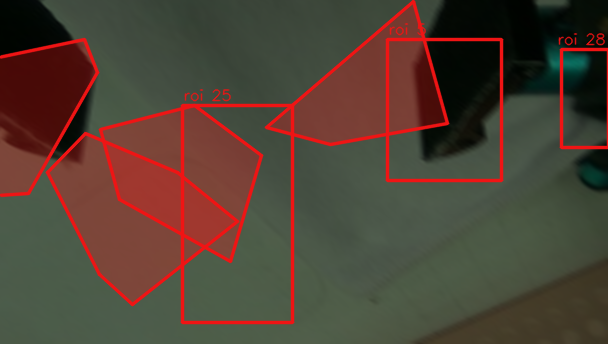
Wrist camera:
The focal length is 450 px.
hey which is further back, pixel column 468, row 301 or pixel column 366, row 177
pixel column 468, row 301

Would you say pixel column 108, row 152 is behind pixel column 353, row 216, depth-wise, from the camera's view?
nope

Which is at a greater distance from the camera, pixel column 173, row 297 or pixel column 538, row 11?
pixel column 173, row 297

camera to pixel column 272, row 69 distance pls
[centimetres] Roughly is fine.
19 cm

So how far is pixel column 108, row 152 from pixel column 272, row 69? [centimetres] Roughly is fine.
8 cm

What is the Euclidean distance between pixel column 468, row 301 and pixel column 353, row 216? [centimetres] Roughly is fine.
11 cm

